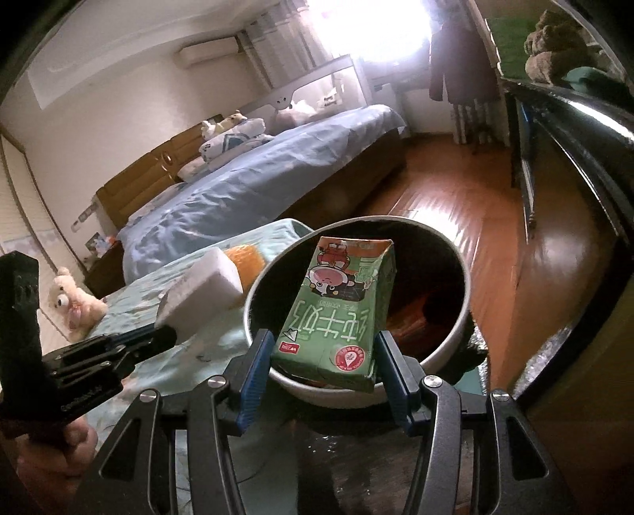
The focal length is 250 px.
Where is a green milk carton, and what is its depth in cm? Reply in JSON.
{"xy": [337, 312], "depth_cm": 12.1}
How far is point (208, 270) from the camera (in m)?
0.16
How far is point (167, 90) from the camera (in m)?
1.86
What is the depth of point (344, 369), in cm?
10.0
